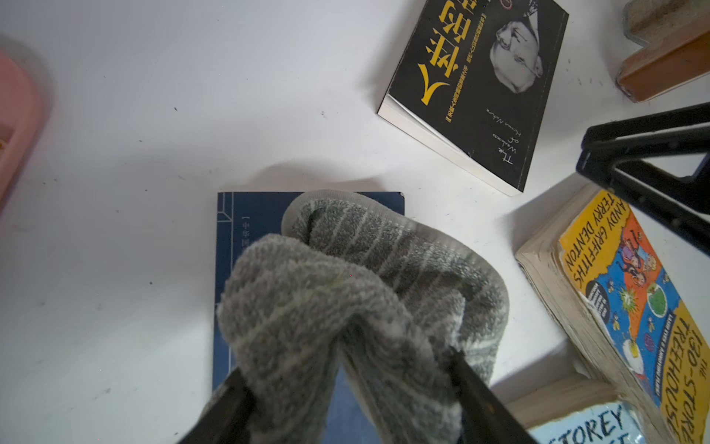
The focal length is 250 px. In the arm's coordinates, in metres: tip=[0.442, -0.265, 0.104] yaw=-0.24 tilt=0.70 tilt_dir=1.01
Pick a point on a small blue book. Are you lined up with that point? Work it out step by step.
Small blue book: at (253, 215)
Going straight down, the gripper lands at: (322, 316)
Gap right in the picture ~ -0.050 m
Gap up in the picture ~ 0.065 m
Picture right, in the arm's axes = (cos(yaw), sin(yaw)) = (cos(-0.24), sin(-0.24)) = (0.971, -0.238)
Picture up, in the arm's axes = (-sin(yaw), cos(yaw)) = (0.238, 0.971)
Move = gap right * picture right + gap up * picture up = -0.050 * (0.971, -0.238) + 0.065 * (0.238, 0.971) = (-0.033, 0.075) m
Goal = tip + move = (0.442, -0.265) + (-0.033, 0.075) = (0.409, -0.190) m
Distance to move = sqrt((-0.033)**2 + 0.075**2) = 0.082 m
Lined up (within 0.02 m)? 0.082 >= 0.02, so no
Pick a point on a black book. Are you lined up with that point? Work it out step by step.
Black book: at (483, 88)
Going straight down, the gripper lands at: (322, 316)
Gap right in the picture ~ 0.138 m
Gap up in the picture ~ 0.180 m
Picture right, in the arm's axes = (cos(yaw), sin(yaw)) = (cos(-0.24), sin(-0.24)) = (0.971, -0.238)
Picture up, in the arm's axes = (-sin(yaw), cos(yaw)) = (0.238, 0.971)
Move = gap right * picture right + gap up * picture up = 0.138 * (0.971, -0.238) + 0.180 * (0.238, 0.971) = (0.177, 0.142) m
Goal = tip + move = (0.442, -0.265) + (0.177, 0.142) = (0.619, -0.123) m
Distance to move = sqrt(0.177**2 + 0.142**2) = 0.227 m
Lined up (within 0.02 m)? 0.227 >= 0.02, so no
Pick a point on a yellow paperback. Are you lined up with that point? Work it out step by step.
Yellow paperback: at (633, 292)
Going straight down, the gripper lands at: (322, 316)
Gap right in the picture ~ 0.273 m
Gap up in the picture ~ 0.010 m
Picture right, in the arm's axes = (cos(yaw), sin(yaw)) = (cos(-0.24), sin(-0.24)) = (0.971, -0.238)
Picture up, in the arm's axes = (-sin(yaw), cos(yaw)) = (0.238, 0.971)
Move = gap right * picture right + gap up * picture up = 0.273 * (0.971, -0.238) + 0.010 * (0.238, 0.971) = (0.267, -0.055) m
Goal = tip + move = (0.442, -0.265) + (0.267, -0.055) = (0.709, -0.320) m
Distance to move = sqrt(0.267**2 + (-0.055)**2) = 0.273 m
Lined up (within 0.02 m)? 0.273 >= 0.02, so no
